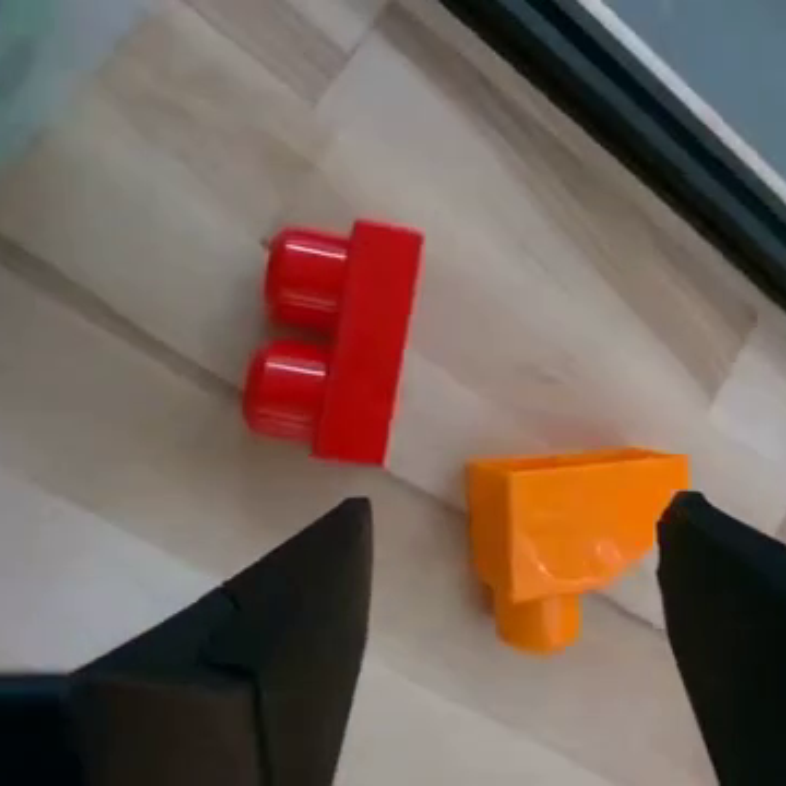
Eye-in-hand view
- What move in the plane normal to the approach direction makes the tool tip face the orange block near x=570, y=531 head-on (cm)?
- right by 2.5 cm, down by 5.2 cm
- What move in the plane normal to the approach direction makes the tool tip face the red block near x=339, y=341 head-on (cm)?
- left by 3.9 cm, up by 0.7 cm
- distance camera the orange block near x=570, y=531
Give it in cm.
- about 20.8 cm
- Is the red block near x=339, y=341 still farther away than 4.9 cm along the line the tool tip is pointing?
- yes
